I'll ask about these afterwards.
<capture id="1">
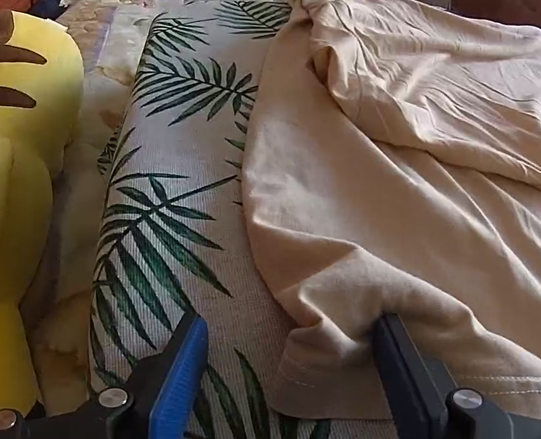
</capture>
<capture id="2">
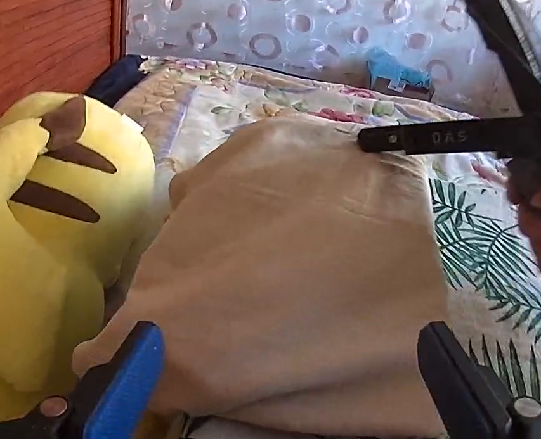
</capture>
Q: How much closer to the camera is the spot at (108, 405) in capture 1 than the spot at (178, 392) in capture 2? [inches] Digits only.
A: 3.3
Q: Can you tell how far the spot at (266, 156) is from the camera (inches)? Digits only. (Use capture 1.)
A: 7.0
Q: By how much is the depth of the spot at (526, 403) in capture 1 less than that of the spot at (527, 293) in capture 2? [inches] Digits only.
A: 5.7
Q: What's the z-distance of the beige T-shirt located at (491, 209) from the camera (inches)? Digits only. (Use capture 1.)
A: 6.8
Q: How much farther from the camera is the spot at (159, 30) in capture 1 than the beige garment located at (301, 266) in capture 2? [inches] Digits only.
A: 3.6
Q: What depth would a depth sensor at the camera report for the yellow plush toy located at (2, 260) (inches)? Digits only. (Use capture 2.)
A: 9.6
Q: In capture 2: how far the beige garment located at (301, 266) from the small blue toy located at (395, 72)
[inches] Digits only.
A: 73.7
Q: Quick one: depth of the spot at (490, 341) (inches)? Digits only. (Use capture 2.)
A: 8.2
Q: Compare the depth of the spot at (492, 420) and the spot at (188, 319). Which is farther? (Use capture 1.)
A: spot at (188, 319)
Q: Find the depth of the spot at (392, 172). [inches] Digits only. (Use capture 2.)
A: 10.2
